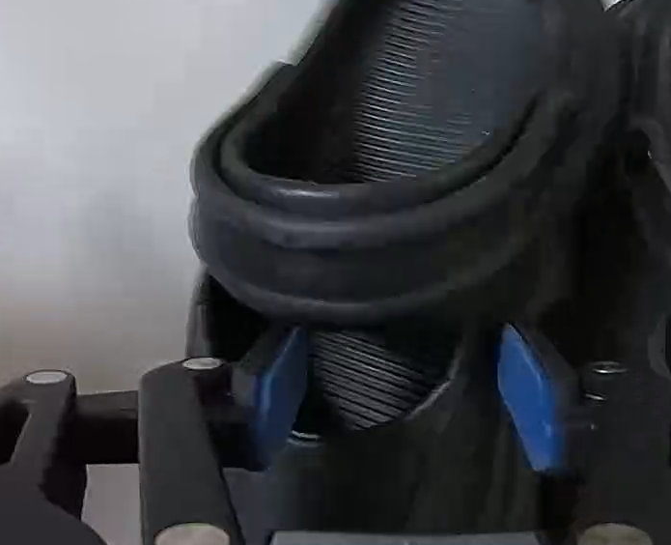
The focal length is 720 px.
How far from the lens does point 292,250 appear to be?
0.415 feet

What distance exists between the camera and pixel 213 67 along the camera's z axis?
0.28 meters

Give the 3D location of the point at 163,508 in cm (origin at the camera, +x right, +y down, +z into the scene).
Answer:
(-1.7, 2.4, 6.9)

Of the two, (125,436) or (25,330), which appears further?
(25,330)

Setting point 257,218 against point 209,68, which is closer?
point 257,218

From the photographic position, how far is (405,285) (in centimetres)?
12.6

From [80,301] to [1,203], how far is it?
2.03 inches

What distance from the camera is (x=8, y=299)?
263 mm

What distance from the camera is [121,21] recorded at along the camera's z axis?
0.28 m

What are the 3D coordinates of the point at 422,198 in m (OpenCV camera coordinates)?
(0.015, -0.013, 0.125)

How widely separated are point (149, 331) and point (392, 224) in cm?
16.9

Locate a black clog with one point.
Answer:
(405, 88)

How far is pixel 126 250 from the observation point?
0.885 ft

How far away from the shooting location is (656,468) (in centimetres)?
7.0

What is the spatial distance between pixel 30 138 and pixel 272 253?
0.19 meters

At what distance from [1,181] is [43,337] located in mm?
64

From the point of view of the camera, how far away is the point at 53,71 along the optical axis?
274 mm

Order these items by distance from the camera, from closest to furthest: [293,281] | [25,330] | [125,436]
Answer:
[125,436]
[293,281]
[25,330]
